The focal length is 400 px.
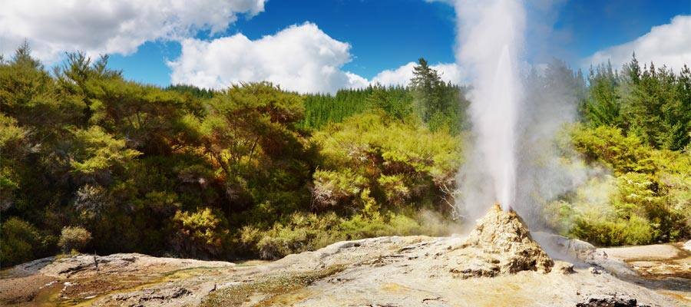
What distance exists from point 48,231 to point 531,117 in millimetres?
16446

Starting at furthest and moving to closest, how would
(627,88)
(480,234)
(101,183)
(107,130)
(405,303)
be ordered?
1. (627,88)
2. (107,130)
3. (101,183)
4. (480,234)
5. (405,303)

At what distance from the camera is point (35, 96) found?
1434cm

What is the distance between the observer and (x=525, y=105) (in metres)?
11.3

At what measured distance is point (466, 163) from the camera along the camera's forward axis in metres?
18.6

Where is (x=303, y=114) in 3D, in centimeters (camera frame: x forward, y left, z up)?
(1853, 195, 181)

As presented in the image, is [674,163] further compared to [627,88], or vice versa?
[627,88]

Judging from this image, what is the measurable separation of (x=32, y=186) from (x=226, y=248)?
6.86 m

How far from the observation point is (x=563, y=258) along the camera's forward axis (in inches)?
343

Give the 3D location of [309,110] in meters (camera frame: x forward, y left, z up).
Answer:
(59.41, 5.46, 6.50)

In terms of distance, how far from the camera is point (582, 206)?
58.4ft

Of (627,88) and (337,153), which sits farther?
(627,88)

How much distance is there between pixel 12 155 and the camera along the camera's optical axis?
1322 centimetres

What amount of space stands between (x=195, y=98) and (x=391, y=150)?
41.1 feet

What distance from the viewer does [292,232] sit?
15.4m

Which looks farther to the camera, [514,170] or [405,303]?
[514,170]

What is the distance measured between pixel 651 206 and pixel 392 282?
54.2ft

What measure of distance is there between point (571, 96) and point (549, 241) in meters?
10.3

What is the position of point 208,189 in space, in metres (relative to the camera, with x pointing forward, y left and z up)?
(16.59, 5.73, -1.53)

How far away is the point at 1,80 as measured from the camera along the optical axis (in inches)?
557

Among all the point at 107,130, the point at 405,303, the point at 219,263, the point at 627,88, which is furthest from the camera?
the point at 627,88

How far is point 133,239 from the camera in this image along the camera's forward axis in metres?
14.1

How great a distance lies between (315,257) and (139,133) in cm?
1103
